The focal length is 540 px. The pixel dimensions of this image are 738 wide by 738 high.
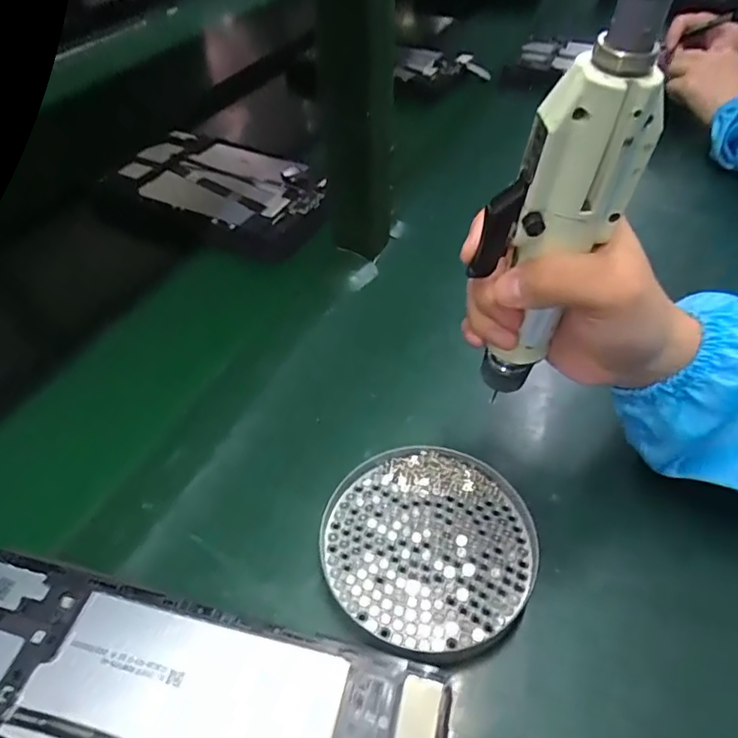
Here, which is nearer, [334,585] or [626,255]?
[626,255]

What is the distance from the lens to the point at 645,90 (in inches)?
6.89

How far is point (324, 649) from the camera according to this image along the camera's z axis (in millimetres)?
247

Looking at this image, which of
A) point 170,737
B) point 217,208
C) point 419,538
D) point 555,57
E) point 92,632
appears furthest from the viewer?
point 555,57

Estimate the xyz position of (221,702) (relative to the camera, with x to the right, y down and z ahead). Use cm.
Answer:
(-6.4, 14.5, 23.6)

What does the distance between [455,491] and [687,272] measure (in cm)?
38.5

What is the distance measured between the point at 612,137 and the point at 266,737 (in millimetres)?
269

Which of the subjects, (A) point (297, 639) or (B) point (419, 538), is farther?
(B) point (419, 538)

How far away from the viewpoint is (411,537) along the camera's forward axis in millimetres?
299

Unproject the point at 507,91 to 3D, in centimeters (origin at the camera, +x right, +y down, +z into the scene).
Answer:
(20.9, -42.0, 81.9)

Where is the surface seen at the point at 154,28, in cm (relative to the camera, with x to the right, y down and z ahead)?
(-39.9, -63.2, 100.8)

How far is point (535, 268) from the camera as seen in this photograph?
22.7cm

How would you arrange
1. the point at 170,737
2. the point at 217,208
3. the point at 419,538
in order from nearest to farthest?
the point at 170,737, the point at 419,538, the point at 217,208

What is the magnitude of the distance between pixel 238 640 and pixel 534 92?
2.709 ft

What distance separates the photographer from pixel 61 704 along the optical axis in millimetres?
232

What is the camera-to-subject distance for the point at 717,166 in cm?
59.5

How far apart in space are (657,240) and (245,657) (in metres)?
0.510

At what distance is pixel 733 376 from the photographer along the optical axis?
25.0 cm

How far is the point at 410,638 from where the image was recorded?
0.263 meters

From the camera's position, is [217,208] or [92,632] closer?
[92,632]

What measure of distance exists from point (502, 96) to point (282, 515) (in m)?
0.763

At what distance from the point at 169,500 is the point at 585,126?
29.2cm

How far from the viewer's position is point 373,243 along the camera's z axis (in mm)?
518
